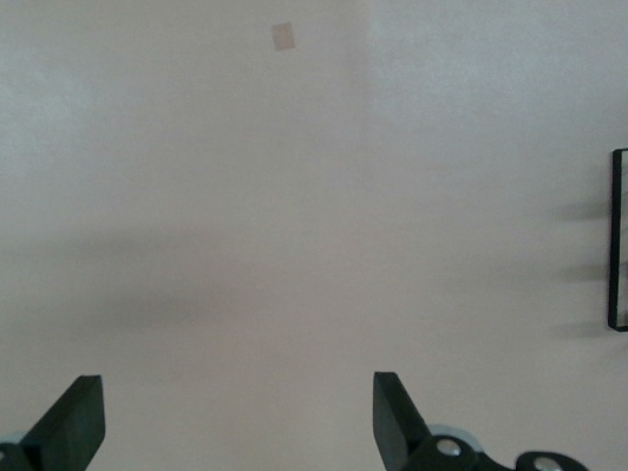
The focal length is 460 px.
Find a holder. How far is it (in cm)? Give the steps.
Pixel: (626, 241)
Endpoints: (625, 148), (625, 331)
Apparent size = 331 - 148 = 183 px
Physical size: about 22.7 cm
Depth = focal length * physical size / apparent size = 460 * 22.7 / 183 = 57.1 cm
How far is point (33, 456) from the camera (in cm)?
11.2
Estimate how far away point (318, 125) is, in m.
0.547
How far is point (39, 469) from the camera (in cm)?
11.2
